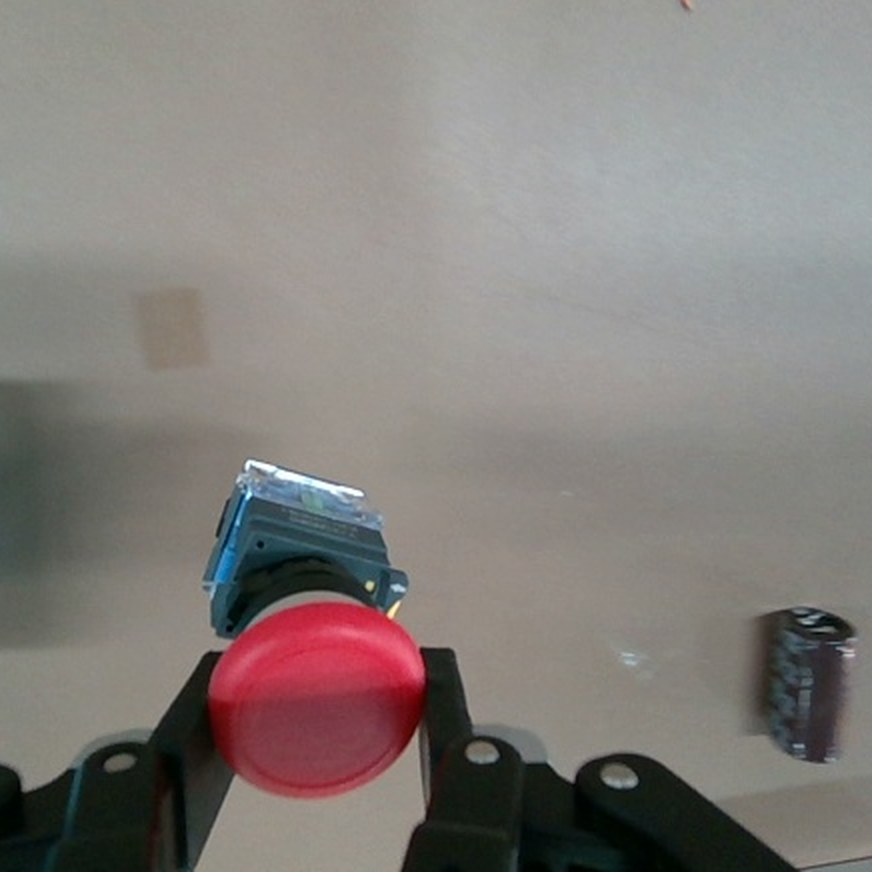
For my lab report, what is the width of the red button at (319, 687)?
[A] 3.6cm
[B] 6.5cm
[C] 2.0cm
A
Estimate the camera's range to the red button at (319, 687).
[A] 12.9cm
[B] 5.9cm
A
